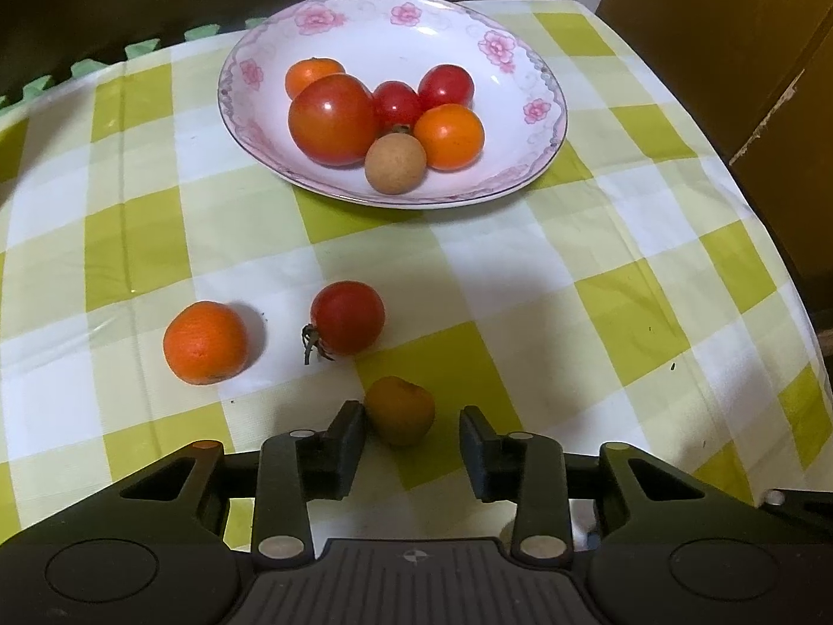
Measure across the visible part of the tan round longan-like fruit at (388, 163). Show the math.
Actual size ~ 2.7 cm
Endpoints: (365, 163), (426, 163)
Apparent size = 426 - 365 = 61 px
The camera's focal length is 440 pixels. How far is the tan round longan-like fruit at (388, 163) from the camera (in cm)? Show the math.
Depth = focal length * actual size / apparent size = 440 * 2.7 / 61 = 19.5 cm
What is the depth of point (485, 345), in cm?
19.0
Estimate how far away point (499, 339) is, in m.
0.19
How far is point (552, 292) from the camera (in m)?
0.20
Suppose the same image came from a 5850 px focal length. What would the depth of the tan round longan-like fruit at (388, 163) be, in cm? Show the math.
Depth = focal length * actual size / apparent size = 5850 * 2.7 / 61 = 258.9 cm
